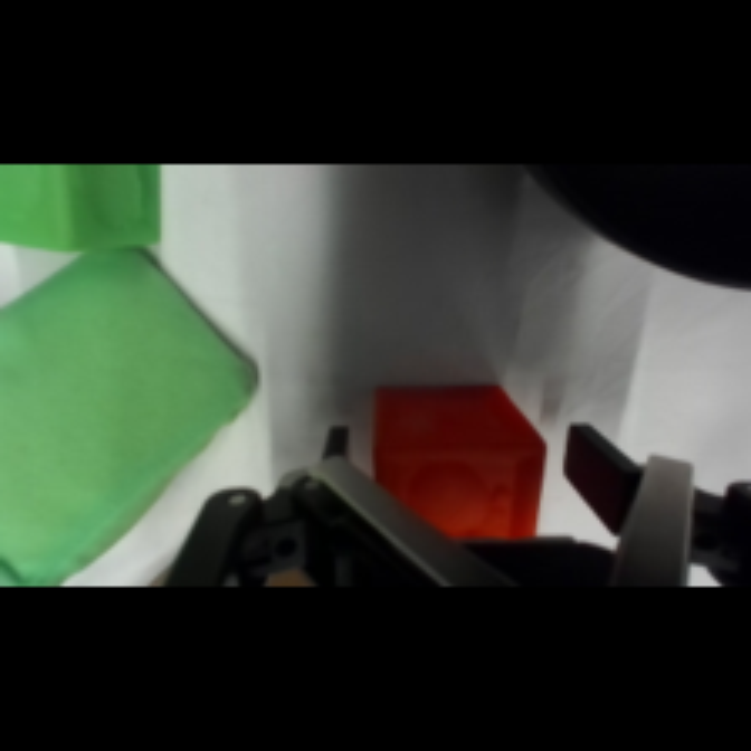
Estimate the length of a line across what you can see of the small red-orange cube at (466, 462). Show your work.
Real size ≈ 5.7 cm
Edges: (373, 462), (544, 462)
Size in the image = 544 - 373 = 171 px
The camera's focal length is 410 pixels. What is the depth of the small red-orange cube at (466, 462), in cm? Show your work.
Distance from the camera = focal length * real size / size in the image = 410 * 5.7 / 171 = 13.7 cm
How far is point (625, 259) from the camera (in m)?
0.163
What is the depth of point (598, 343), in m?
0.174
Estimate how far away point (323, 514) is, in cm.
9.9
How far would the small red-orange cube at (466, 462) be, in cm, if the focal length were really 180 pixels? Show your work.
Distance from the camera = focal length * real size / size in the image = 180 * 5.7 / 171 = 6.0 cm
